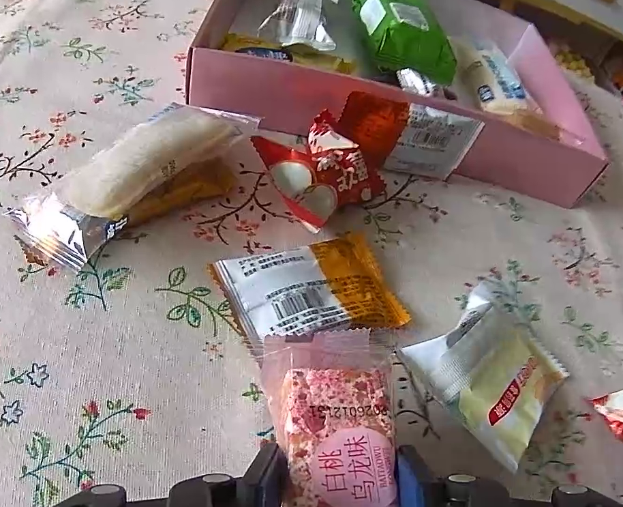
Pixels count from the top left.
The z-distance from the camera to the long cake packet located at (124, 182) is 19.4 cm.
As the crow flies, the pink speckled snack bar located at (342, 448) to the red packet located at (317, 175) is 12.3 cm.
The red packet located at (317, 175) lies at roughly 21.9 cm from the camera.
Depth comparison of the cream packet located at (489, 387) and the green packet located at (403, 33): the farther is the green packet.
